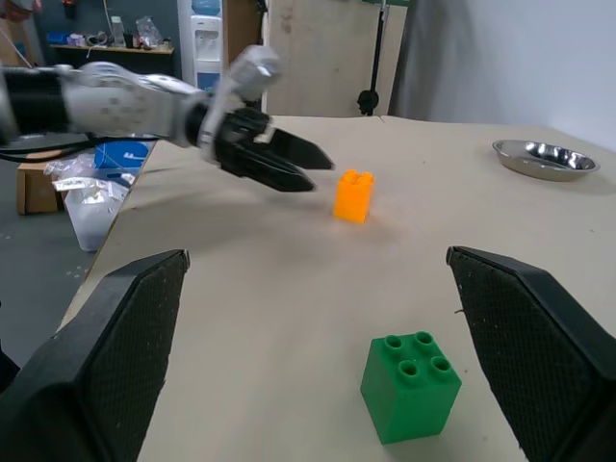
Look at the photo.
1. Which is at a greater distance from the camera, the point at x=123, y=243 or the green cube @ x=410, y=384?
The point at x=123, y=243 is further.
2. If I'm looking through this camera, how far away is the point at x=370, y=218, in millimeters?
It's about 390 millimeters away.
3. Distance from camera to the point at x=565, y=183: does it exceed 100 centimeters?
No
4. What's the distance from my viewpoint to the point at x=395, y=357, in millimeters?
The point at x=395, y=357 sits about 182 millimeters away.
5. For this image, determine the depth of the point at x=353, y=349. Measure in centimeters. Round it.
About 23 centimeters from the camera.
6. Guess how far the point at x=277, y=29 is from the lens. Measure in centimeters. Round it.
Looks like 112 centimeters.
